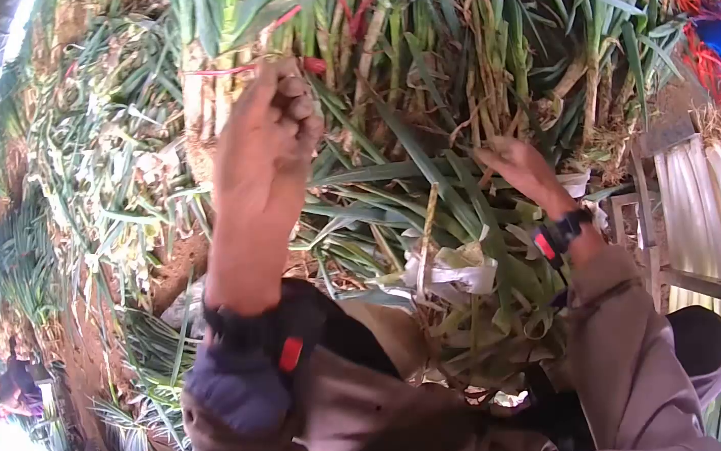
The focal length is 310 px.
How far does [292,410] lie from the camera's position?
0.262 metres

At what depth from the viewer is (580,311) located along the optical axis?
293 mm

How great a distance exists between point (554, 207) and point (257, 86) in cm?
38.2

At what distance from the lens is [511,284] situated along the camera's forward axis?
18.54 inches

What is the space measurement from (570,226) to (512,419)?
278 millimetres

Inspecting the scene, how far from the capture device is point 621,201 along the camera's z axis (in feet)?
1.905

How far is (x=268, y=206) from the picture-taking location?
0.221 m

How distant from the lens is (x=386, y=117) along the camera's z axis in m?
0.640

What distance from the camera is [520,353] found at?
470 millimetres

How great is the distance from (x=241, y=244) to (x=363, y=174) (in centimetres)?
42.4

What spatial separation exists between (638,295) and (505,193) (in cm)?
36.6

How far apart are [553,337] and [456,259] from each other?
0.244 meters

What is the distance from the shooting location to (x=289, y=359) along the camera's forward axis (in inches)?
9.45

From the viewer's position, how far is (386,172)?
24.18 inches

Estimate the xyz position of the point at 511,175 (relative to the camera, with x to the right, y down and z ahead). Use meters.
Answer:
(0.220, -0.076, 0.419)

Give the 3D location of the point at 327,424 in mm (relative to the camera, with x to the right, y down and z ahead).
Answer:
(-45, 231, 312)

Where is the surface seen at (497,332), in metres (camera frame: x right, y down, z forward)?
(0.223, 0.175, 0.459)
